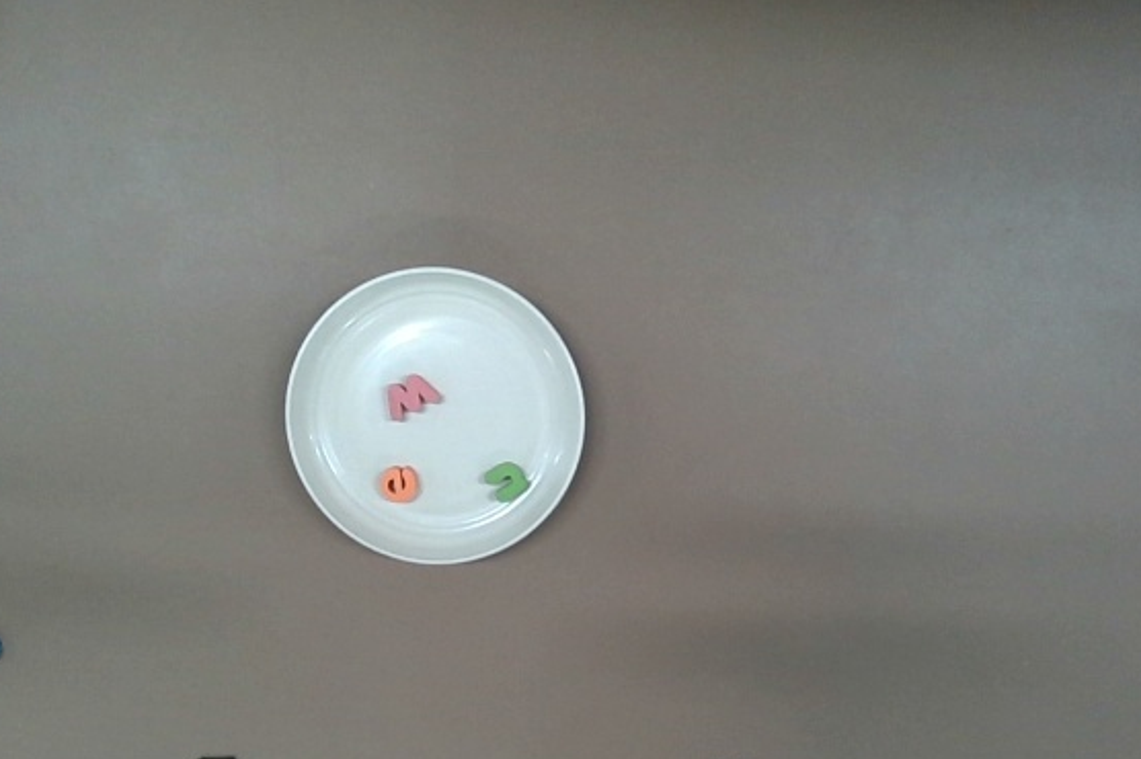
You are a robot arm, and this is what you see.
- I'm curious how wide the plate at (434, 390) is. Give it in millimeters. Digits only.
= 199
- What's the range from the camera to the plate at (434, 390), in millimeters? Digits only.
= 544
